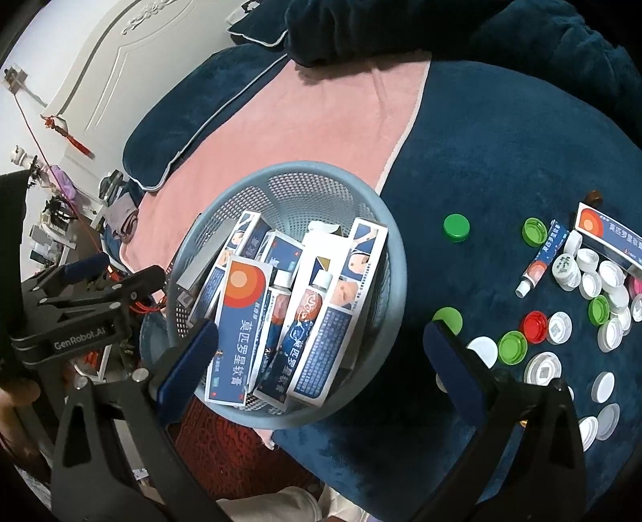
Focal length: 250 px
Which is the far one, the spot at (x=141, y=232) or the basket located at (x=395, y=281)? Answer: spot at (x=141, y=232)
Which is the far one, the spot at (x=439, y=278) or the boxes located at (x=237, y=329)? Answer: spot at (x=439, y=278)
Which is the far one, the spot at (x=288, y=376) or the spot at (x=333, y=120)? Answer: spot at (x=333, y=120)
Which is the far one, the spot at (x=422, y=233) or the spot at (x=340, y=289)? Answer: spot at (x=422, y=233)
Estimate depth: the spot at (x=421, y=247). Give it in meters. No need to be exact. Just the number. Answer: 0.24
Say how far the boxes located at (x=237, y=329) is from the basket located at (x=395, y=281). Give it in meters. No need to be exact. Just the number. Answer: 0.12
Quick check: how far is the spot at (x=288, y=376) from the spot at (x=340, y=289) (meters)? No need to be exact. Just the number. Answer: 0.07
